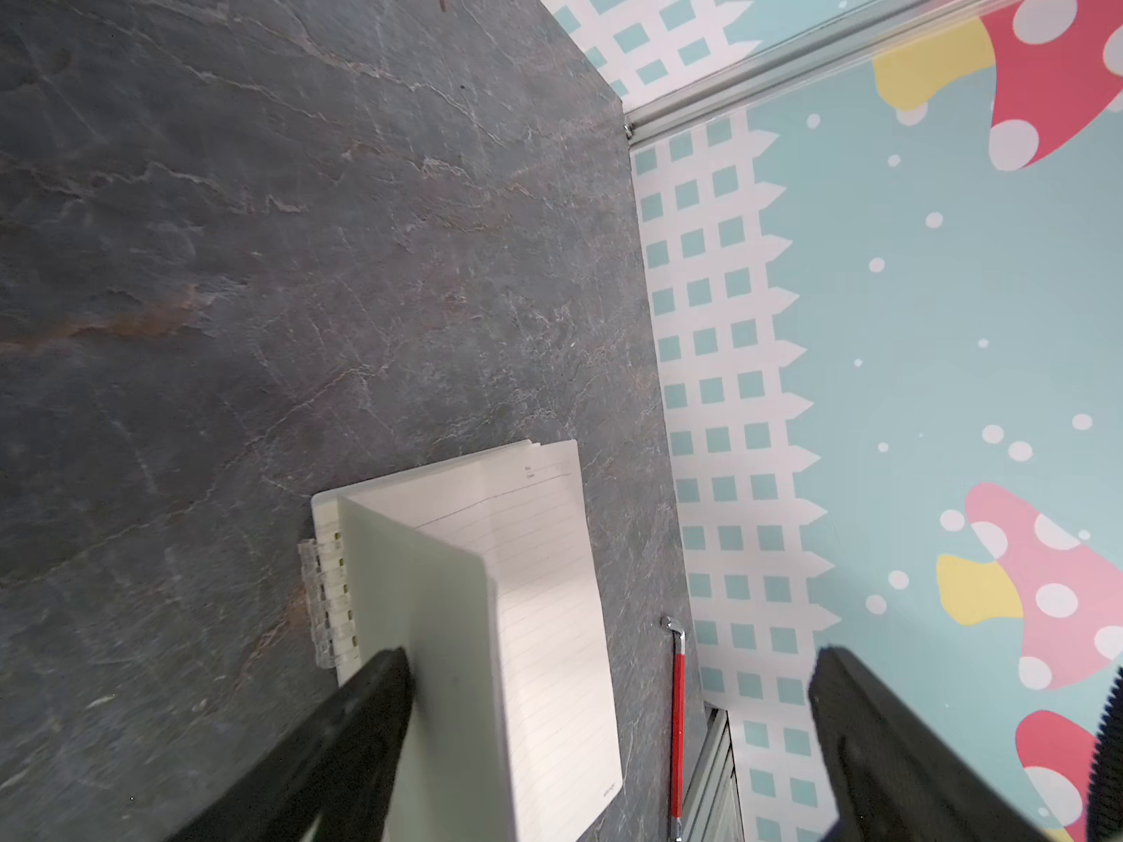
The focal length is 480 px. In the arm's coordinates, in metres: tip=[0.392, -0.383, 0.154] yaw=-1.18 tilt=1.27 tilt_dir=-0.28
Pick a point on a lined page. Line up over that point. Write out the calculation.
Lined page: pixel (552, 581)
Where the gripper would land: (225, 657)
Gap right in the picture ≈ 0.184 m
Gap up in the picture ≈ 0.030 m
Picture right, in the arm's axes = (cos(yaw), sin(yaw)) = (cos(-1.18), sin(-1.18)) = (0.381, -0.925)
Picture up, in the arm's axes = (-sin(yaw), cos(yaw)) = (0.925, 0.381)
Move = gap right * picture right + gap up * picture up = 0.184 * (0.381, -0.925) + 0.030 * (0.925, 0.381) = (0.098, -0.159) m
Goal = tip + move = (0.392, -0.383) + (0.098, -0.159) = (0.490, -0.542) m
Distance to move = sqrt(0.098^2 + (-0.159)^2) = 0.187 m
Lined up to begin with (within 0.02 m)? 0.187 >= 0.02, so no
